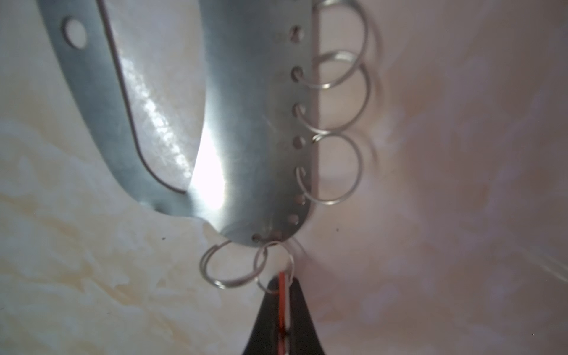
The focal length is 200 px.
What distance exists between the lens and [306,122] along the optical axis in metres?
0.069

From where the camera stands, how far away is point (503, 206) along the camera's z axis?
78 mm

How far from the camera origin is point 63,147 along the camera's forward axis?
0.073 m

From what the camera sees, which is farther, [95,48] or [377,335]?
[377,335]

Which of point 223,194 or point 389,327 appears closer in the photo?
point 223,194

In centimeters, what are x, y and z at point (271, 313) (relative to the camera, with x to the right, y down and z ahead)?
(-0.4, 4.6, 7.2)

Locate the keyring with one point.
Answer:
(300, 121)

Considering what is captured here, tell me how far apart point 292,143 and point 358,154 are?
0.95 inches

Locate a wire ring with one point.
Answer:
(259,271)

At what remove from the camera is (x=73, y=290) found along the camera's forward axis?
97 millimetres

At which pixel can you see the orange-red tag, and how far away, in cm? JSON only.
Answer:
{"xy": [281, 302], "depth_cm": 7.9}

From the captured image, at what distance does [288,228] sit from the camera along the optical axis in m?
0.083

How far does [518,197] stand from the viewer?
77 millimetres

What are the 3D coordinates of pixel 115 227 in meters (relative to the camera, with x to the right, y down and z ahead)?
(-0.071, 0.020, 0.085)

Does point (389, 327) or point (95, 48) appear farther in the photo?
point (389, 327)

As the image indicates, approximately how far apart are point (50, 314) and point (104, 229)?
66 millimetres

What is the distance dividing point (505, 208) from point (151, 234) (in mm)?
145

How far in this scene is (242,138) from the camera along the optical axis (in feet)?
0.234

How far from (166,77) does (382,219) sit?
0.304 feet

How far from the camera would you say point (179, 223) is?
0.084m
